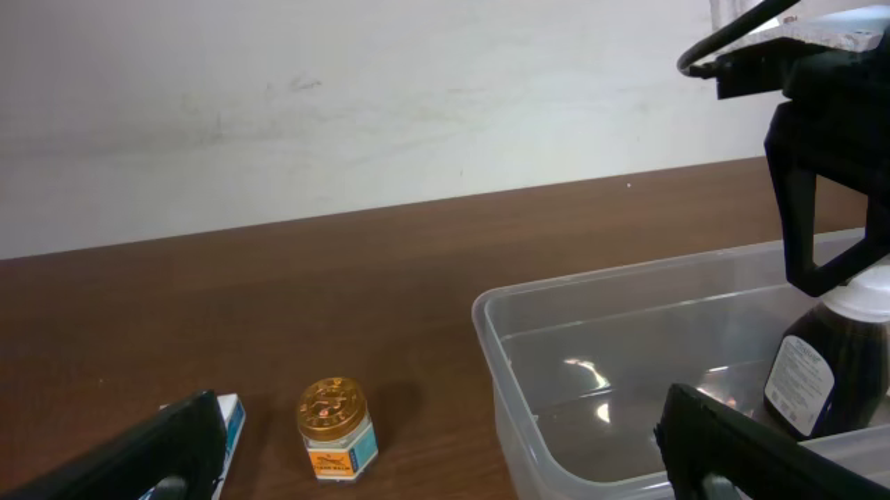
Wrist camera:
If the small gold-lidded jar at pixel (335, 424) is handed over to where the white cap at pixel (857, 300) sits, which way does it travel in the image, left or right?
(1) right (2) left
1

If you number the objects in this photo along a horizontal line so that the small gold-lidded jar at pixel (335, 424) gets a smaller number than the white cap at pixel (857, 300), do you start counting from the right or left?
(1) left (2) right
1

